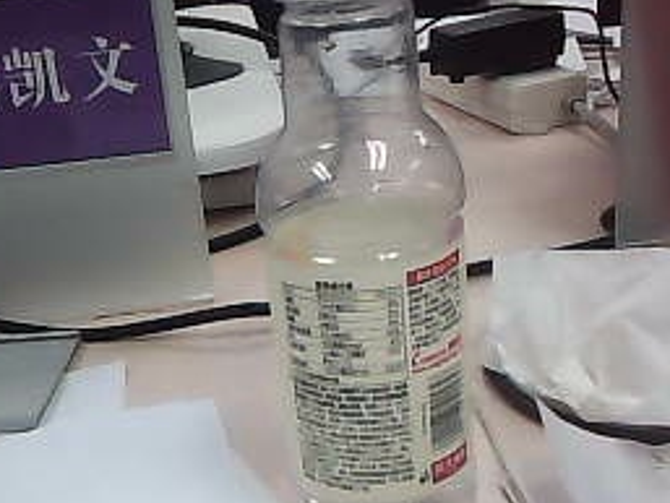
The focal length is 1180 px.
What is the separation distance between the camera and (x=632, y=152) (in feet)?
1.97

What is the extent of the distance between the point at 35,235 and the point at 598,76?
45.8 cm

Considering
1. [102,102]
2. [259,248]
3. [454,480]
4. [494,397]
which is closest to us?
[454,480]

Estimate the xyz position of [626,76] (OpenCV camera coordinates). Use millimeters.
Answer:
(134, -79, 587)

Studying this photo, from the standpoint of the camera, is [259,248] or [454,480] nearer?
[454,480]

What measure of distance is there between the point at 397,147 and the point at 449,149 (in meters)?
0.02

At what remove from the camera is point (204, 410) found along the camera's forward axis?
0.50 m

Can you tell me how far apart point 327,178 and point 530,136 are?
0.49 m

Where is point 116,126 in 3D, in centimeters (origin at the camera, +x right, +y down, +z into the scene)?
(-10.4, -6.0, 56.4)

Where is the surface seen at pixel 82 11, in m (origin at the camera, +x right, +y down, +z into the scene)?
(-0.114, -0.108, 0.542)

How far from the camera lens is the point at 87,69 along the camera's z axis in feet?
1.81

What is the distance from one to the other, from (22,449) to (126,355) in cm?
8.9

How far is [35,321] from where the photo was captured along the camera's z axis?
0.60 m

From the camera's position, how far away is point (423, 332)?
0.36 meters

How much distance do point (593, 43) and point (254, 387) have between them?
1.776 ft

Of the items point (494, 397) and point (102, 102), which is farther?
point (102, 102)

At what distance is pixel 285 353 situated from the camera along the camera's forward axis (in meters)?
0.38

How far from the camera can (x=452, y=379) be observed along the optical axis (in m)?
0.38

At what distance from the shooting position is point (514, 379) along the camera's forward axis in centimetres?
47.4

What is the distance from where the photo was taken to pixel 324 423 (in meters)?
0.38

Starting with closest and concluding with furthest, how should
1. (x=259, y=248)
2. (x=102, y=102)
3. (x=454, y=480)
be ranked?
(x=454, y=480), (x=102, y=102), (x=259, y=248)

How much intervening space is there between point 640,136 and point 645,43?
4.4 centimetres
